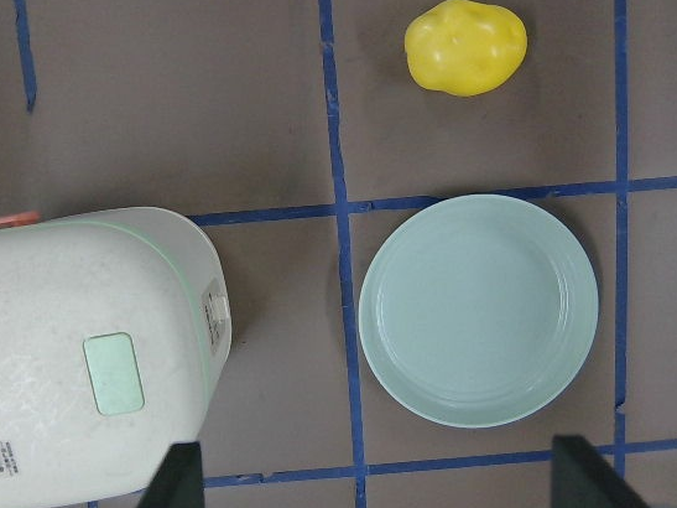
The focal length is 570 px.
If I'm looking through this camera, how far away is the spot at (264, 104) in centimetres? Answer in JSON.
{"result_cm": 47.0}

Which is the more distant of the spot at (0, 331) and the spot at (284, 309)? Answer in JSON.
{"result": "spot at (284, 309)"}

If I drew a straight line from the spot at (0, 331) to the spot at (62, 109), how long would it be in centimetres? Answer in JSON.
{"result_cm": 23.1}

What's the camera depth reading for the spot at (470, 398) in centimetres? Answer in JSON.
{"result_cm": 50.7}

Work out how far the spot at (482, 367) is from the camera's viewpoint. (in centimetres) Answer in JSON.
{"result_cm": 50.5}

Now find how far the spot at (482, 367) is from the spot at (542, 124). (in centimetres) Answer in JSON.
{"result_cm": 21.4}

depth from camera for the spot at (542, 124)
(in centimetres) Answer in JSON.
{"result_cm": 47.7}

What's the camera depth reading for the spot at (62, 109) in centimetres? Answer in JSON.
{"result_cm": 46.7}

